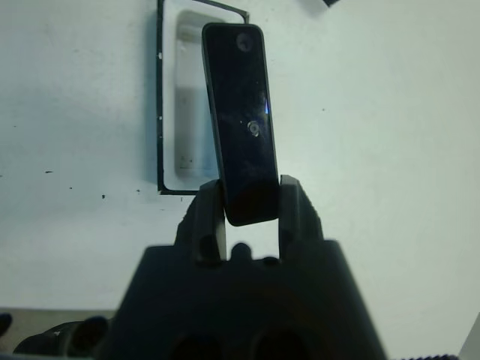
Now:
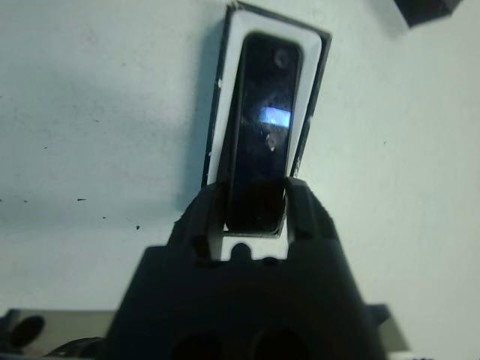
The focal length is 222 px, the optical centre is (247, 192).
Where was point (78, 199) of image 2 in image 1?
[46, 172]
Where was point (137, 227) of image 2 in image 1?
[103, 196]
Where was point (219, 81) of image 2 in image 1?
[159, 54]
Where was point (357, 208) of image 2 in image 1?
[308, 170]
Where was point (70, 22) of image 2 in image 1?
[31, 20]
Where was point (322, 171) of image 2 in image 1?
hidden
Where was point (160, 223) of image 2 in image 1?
[124, 192]
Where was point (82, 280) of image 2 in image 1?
[58, 250]
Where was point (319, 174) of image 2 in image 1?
hidden
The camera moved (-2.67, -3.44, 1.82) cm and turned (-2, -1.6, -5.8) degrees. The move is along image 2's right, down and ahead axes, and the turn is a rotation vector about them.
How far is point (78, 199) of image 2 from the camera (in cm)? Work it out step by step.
In image 1: (46, 172)
Lens distortion: small
Without the rotation = (46, 172) rotated by (2, 1.6, 5.8) degrees = (59, 145)
Parallax in y = 145 - 199 = -54 px
Pixels from centre = 145 - 192 = -47 px
Depth = (focal length × move down - pixels from centre × move ahead) / parallax = (222 × (-3.44) - (-47) × 1.82) / (-54) = (-763.68 - (-85.54)) / (-54) = -678.14 / (-54) = 12.6 cm
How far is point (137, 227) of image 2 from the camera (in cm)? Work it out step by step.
In image 1: (103, 196)
Lens distortion: small
Without the rotation = (103, 196) rotated by (2, 1.6, 5.8) degrees = (112, 174)
Parallax in y = 174 - 227 = -53 px
Pixels from centre = 174 - 192 = -18 px
Depth = (focal length × move down - pixels from centre × move ahead) / parallax = (222 × (-3.44) - (-18) × 1.82) / (-53) = (-763.68 - (-32.76)) / (-53) = -730.92 / (-53) = 13.8 cm
